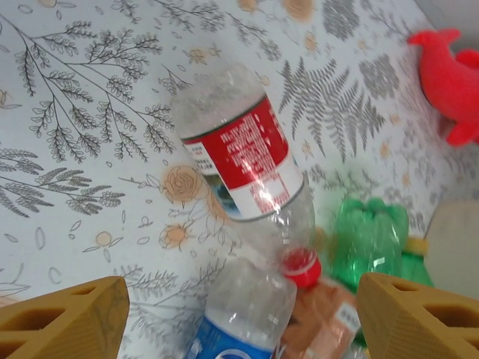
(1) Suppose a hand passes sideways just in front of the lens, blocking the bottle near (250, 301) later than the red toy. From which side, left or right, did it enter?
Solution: right
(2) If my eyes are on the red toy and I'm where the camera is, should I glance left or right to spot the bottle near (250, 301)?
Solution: left
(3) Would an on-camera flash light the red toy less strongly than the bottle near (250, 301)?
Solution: yes
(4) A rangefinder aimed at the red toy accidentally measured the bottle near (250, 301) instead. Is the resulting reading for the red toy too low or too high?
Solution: too low
